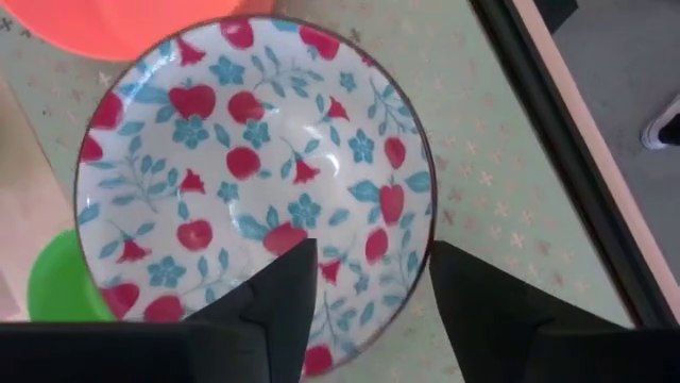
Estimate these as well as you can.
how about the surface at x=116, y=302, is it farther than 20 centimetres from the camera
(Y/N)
N
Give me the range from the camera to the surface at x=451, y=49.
29.4 centimetres
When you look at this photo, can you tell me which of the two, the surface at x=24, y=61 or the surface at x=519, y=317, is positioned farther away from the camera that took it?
the surface at x=24, y=61
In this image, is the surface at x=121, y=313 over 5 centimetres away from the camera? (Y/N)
Y
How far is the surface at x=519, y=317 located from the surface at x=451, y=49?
28.1 centimetres
